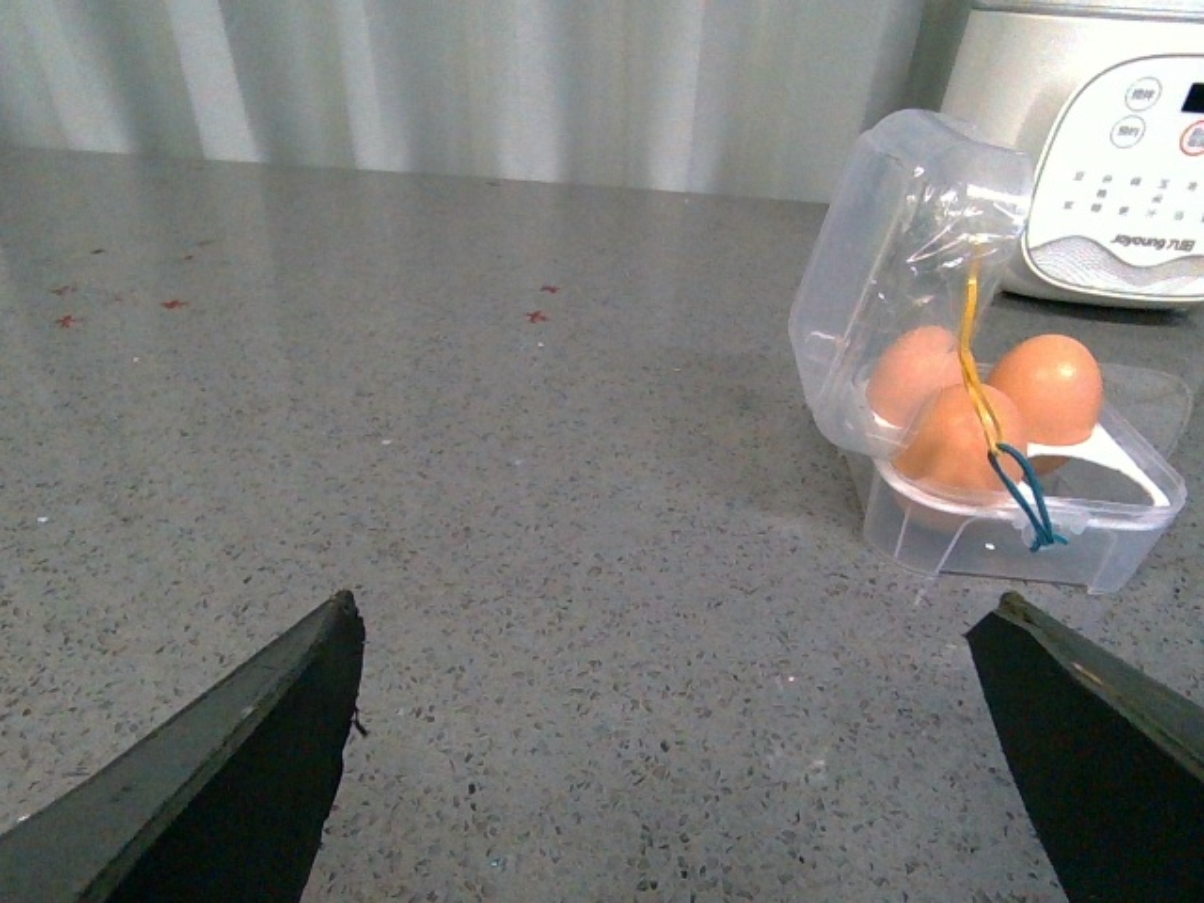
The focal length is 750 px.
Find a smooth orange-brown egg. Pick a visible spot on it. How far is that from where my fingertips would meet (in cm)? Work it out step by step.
Where the fingertips would meet: at (666, 620), depth ~ 10.2 cm
Smooth orange-brown egg: at (1046, 375), depth ~ 27.4 cm
Ahead = object depth - fingertip depth = 27.4 - 10.2 = 17.2 cm
Right of the fingertips ~ 15.5 cm
Down from the fingertips ~ -5.3 cm
Total distance = sqrt(ahead**2 + right**2 + down**2) = sqrt(17.2**2 + 15.5**2 + (-5.3)**2) = 23.8 cm
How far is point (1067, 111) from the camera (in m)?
0.419
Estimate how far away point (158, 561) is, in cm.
24.7
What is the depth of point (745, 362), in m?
0.401
